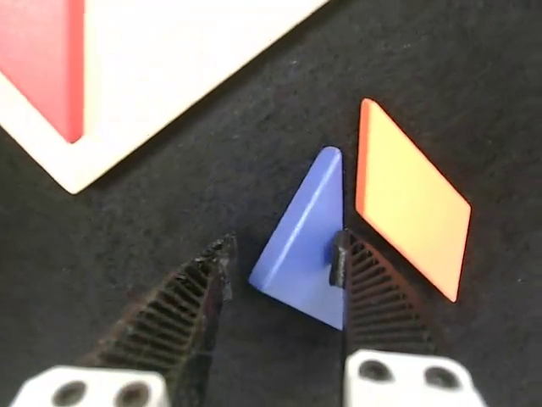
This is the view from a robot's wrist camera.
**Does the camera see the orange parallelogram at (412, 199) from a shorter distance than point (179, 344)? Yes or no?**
no

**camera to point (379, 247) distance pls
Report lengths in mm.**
I'd estimate 129 millimeters.

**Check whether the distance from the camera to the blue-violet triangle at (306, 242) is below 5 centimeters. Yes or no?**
no

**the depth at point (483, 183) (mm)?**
It's about 123 millimeters away.

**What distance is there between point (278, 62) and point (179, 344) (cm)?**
It comes to 7.6 centimeters.

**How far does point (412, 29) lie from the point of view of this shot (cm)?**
I'd estimate 10.5 centimeters.

